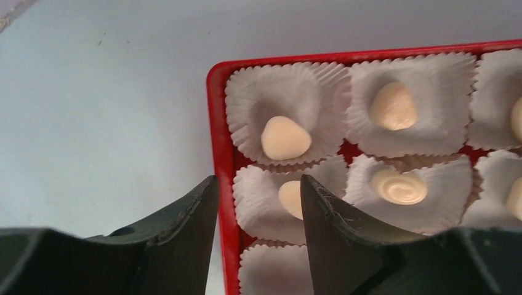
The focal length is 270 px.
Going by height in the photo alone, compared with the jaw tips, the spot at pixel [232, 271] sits lower.
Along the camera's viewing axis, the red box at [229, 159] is 0.202 metres out.
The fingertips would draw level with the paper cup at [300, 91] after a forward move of 0.071 metres.
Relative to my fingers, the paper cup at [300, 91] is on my right.
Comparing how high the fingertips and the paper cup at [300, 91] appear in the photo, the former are lower.
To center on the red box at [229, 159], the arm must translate left.
